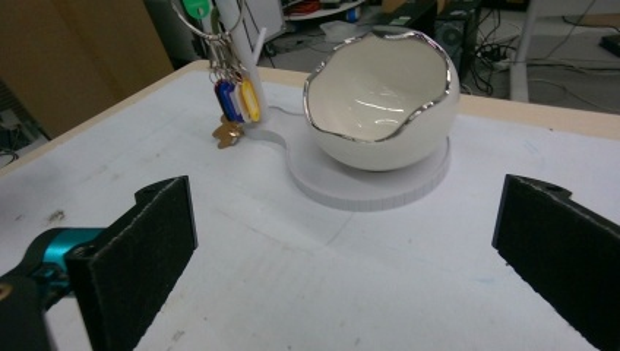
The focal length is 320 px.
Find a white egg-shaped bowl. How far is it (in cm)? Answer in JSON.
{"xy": [382, 91], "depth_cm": 32.6}
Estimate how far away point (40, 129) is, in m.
1.76
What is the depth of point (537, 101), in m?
1.40
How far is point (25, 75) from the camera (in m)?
1.39
